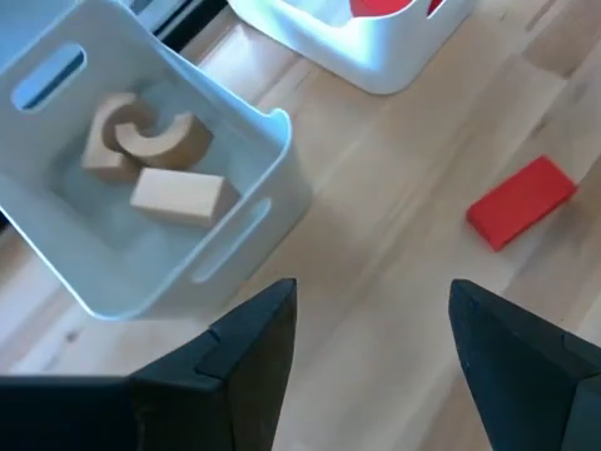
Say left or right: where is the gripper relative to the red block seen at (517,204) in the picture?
left
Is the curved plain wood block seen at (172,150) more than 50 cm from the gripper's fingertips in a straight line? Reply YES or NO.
NO
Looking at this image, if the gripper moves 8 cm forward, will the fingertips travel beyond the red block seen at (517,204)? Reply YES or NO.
NO
